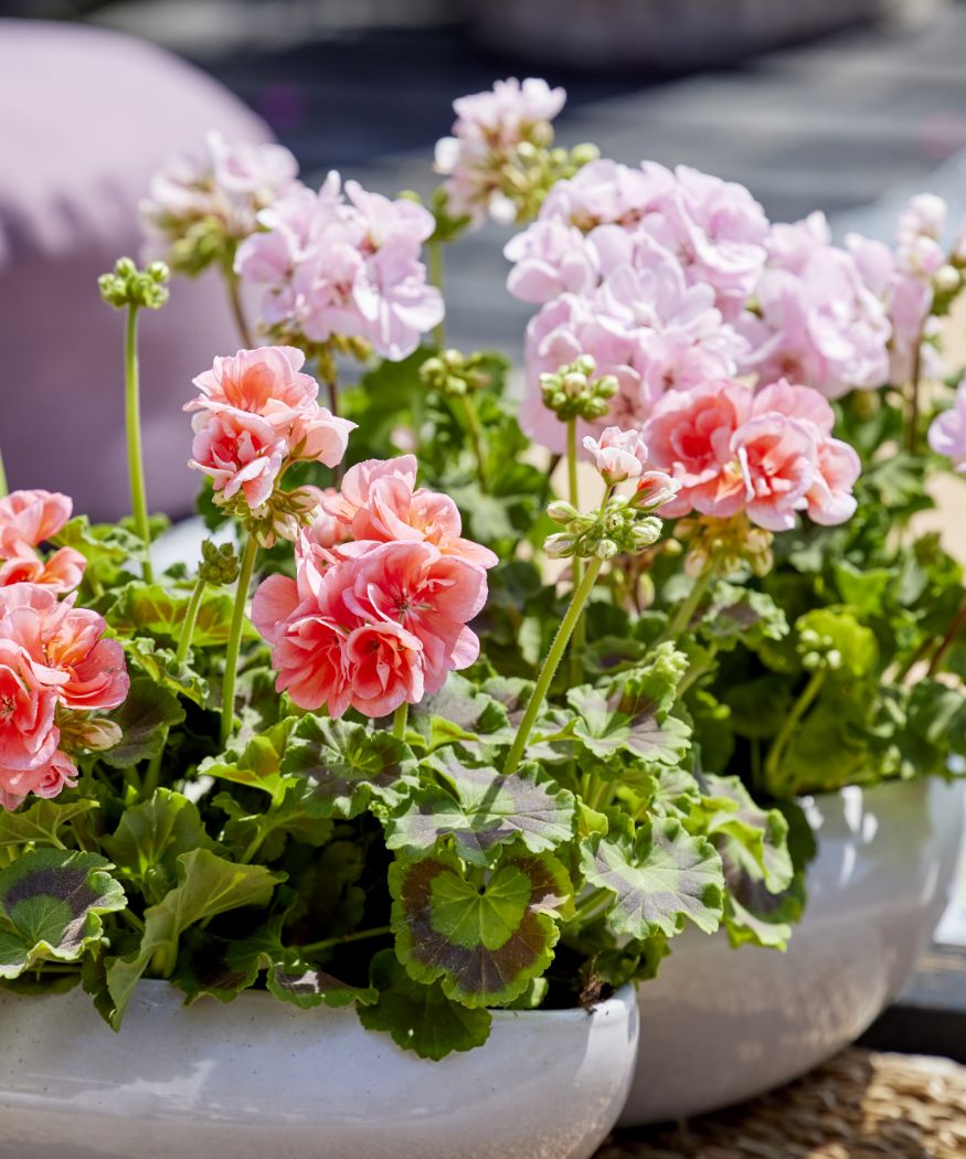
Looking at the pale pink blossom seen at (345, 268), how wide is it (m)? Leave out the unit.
0.10
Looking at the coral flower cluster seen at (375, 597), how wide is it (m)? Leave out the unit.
0.10
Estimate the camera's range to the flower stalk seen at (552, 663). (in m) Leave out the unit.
1.18
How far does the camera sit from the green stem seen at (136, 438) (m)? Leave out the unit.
1.33
